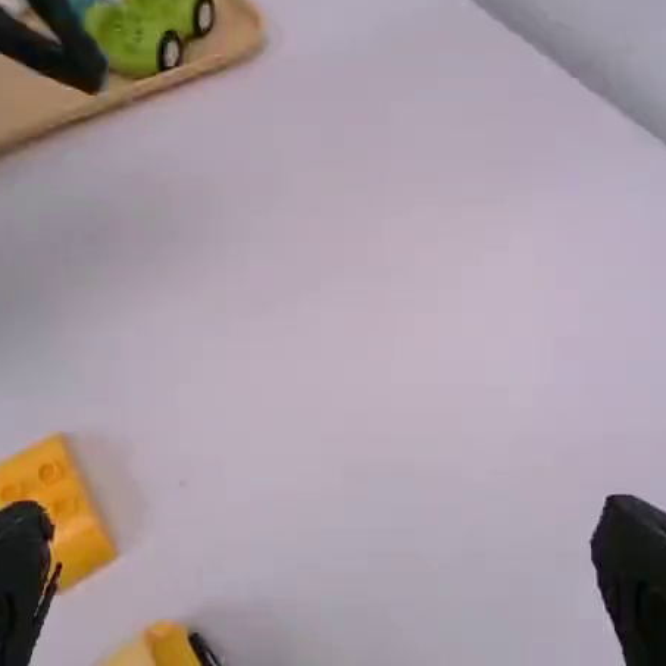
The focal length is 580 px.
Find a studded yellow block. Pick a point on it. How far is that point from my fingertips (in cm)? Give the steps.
Where the fingertips would meet: at (326, 531), depth ≈ 9.5 cm
Studded yellow block: at (41, 474), depth ≈ 23.7 cm
Forward = object depth - fingertip depth = 23.7 - 9.5 = 14.2 cm
Right of the fingertips ≈ -11.7 cm
Down from the fingertips ≈ 2.9 cm
Total distance = √(forward² + right² + down²) = √(14.2² + (-11.7)² + 2.9²) = 18.6 cm
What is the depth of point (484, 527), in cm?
25.3
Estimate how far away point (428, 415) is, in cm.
27.9
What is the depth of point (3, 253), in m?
0.316
